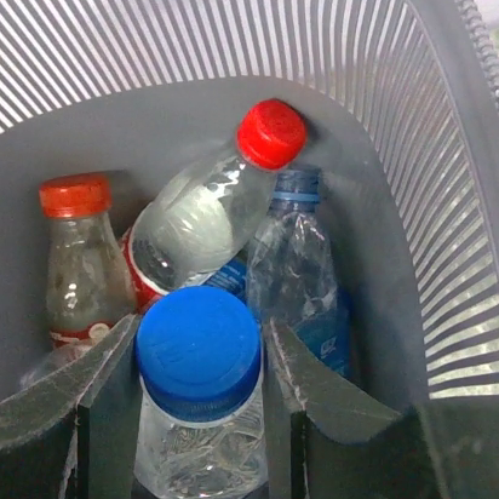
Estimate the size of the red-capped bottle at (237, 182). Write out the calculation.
Actual size ≈ 13.8 cm
Edges: (134, 286), (302, 118)
Size in the image = √((302 - 134)² + (286 - 118)²) = 238 px
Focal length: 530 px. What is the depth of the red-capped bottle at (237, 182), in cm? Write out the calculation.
Depth = focal length · actual size / size in the image = 530 · 13.8 / 238 = 30.7 cm
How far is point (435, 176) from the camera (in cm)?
17.8
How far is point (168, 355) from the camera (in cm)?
12.3
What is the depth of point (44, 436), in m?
0.066
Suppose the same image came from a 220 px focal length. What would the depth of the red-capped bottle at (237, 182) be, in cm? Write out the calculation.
Depth = focal length · actual size / size in the image = 220 · 13.8 / 238 = 12.8 cm
